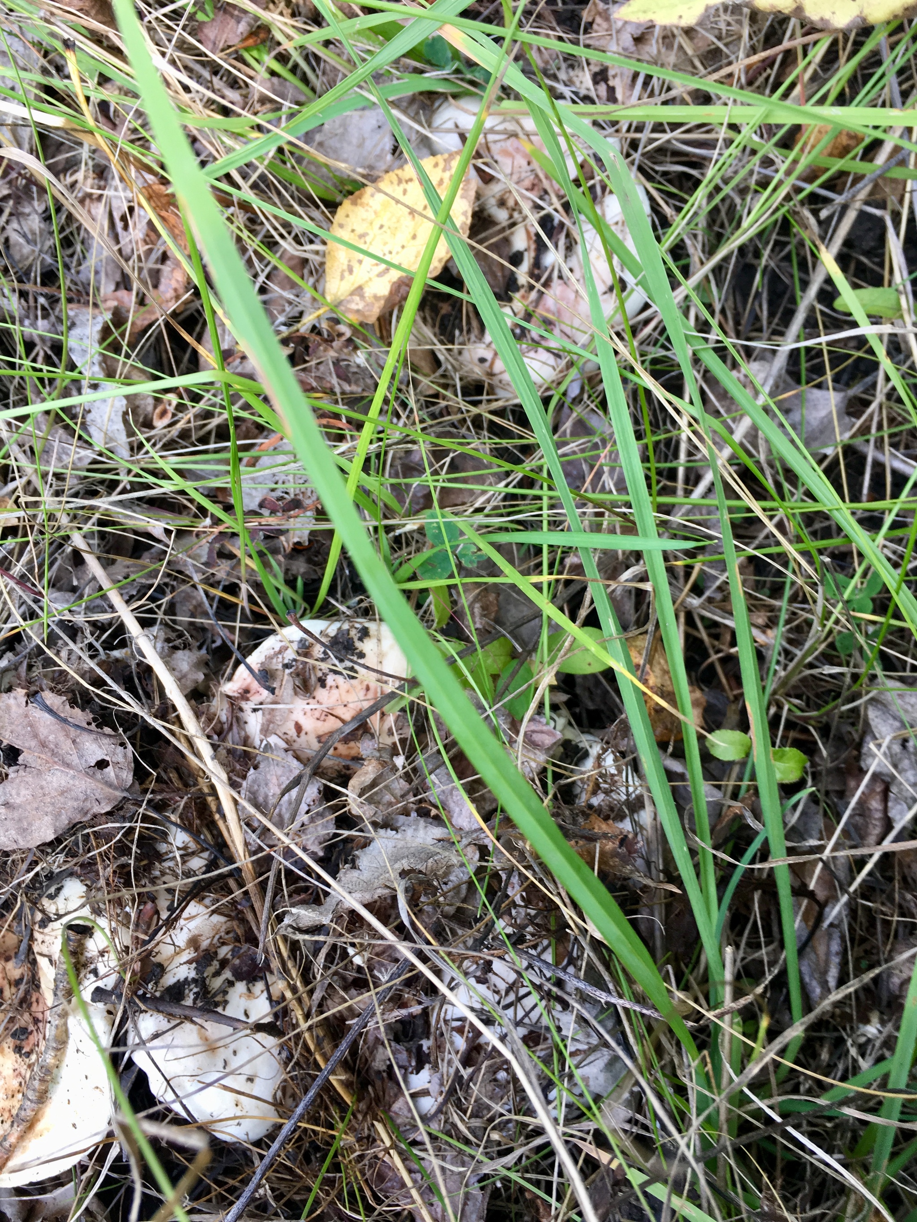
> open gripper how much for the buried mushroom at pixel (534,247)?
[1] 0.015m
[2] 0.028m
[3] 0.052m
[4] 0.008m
[3] 0.052m
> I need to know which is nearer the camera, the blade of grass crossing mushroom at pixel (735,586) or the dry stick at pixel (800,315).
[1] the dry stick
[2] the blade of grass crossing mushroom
[2] the blade of grass crossing mushroom
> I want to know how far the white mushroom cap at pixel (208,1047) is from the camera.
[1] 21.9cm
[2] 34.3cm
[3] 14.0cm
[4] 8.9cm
[1] 21.9cm
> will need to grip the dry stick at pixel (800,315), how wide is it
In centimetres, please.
0.3cm
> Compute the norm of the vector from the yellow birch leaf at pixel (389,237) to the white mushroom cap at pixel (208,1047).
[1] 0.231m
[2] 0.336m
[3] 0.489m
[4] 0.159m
[1] 0.231m
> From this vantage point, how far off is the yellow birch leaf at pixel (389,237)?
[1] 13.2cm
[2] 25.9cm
[2] 25.9cm
